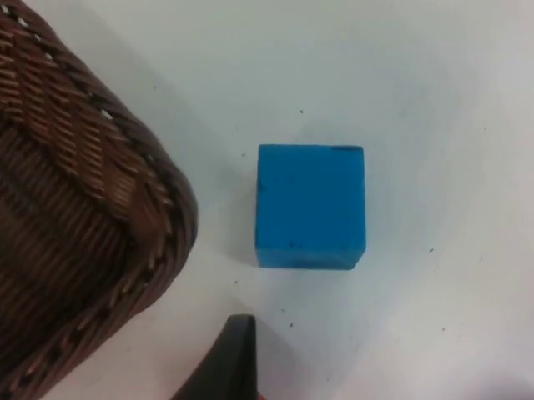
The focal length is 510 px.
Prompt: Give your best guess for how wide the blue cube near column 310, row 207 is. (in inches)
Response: Around 1.9 in

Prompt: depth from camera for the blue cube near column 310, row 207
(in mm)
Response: Around 224 mm

